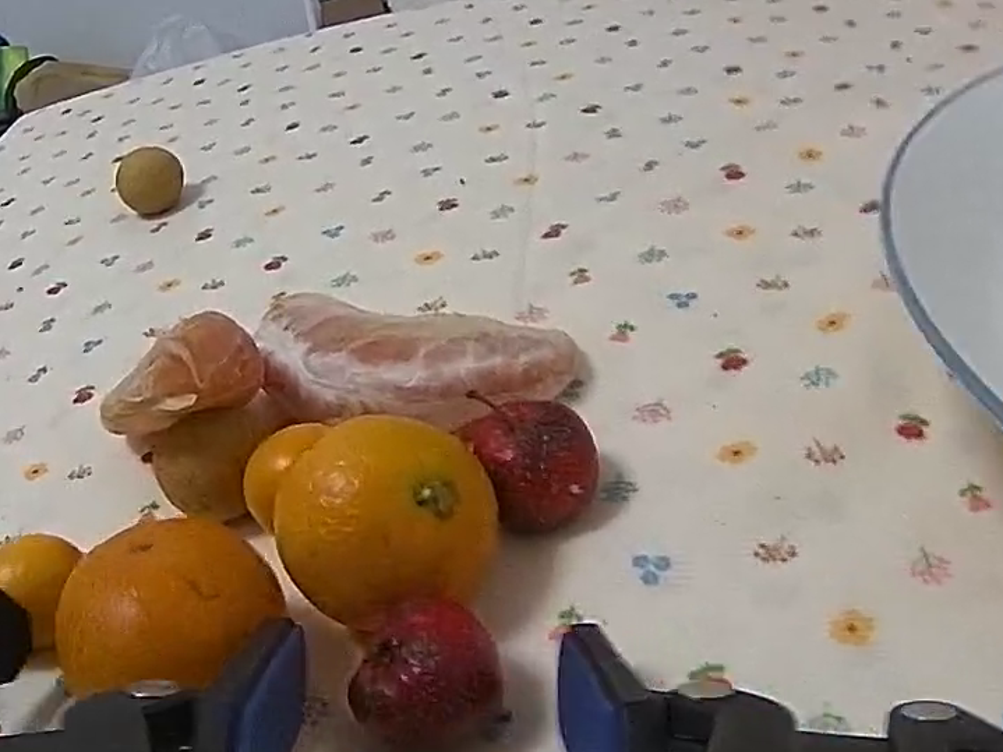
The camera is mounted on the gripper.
Need depth of the orange fruit at (387, 515) from the camera.
=> 17.1 centimetres.
Where along the depth axis is the red fruit at (426, 684), counting from the camera?
=> 15.6 centimetres.
Width of the red fruit at (426, 684) please.
=> 2.5 centimetres.
